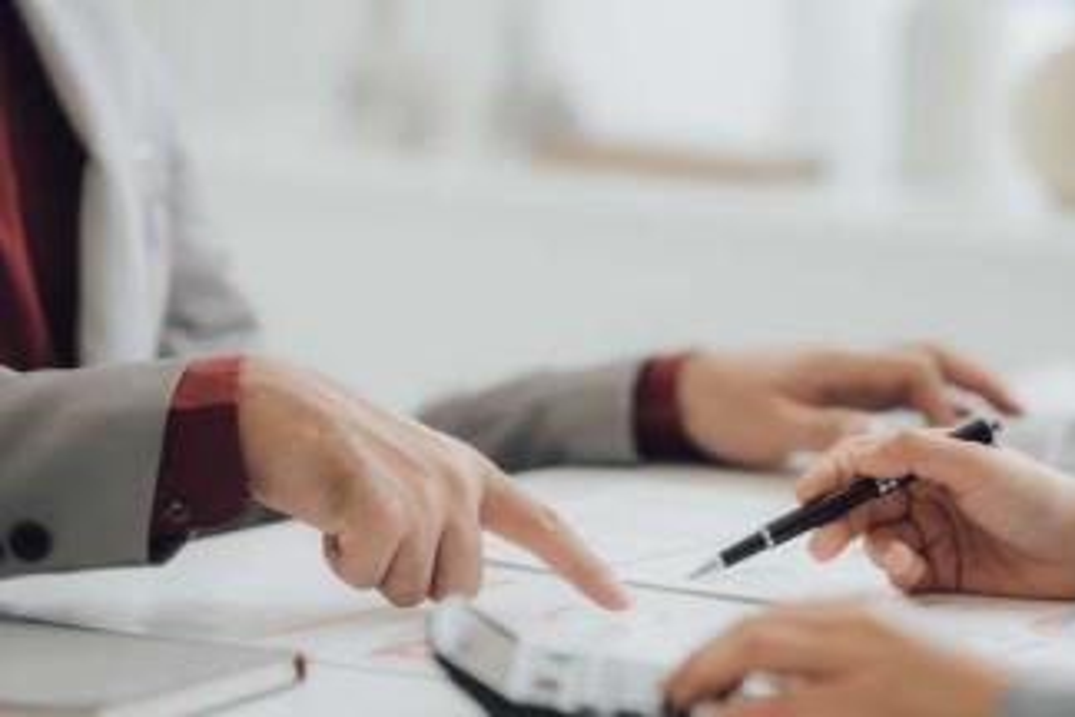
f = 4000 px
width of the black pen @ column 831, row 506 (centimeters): 1
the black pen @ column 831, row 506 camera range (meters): 1.58
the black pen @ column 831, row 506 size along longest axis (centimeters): 14
